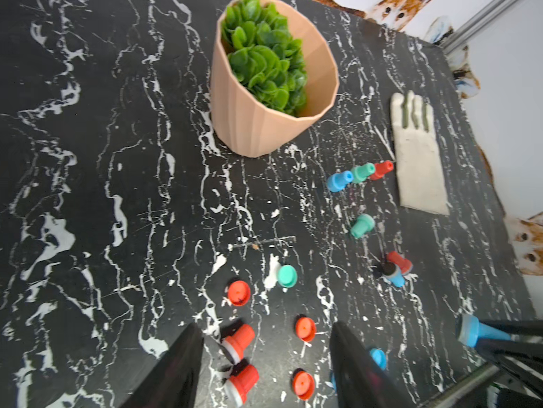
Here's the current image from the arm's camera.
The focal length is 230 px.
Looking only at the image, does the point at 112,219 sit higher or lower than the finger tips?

higher

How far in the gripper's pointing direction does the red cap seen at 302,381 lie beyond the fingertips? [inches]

3.9

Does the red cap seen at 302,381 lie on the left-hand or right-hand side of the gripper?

right

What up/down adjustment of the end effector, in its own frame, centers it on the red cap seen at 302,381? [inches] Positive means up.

-8.6

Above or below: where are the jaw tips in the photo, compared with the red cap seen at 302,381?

above

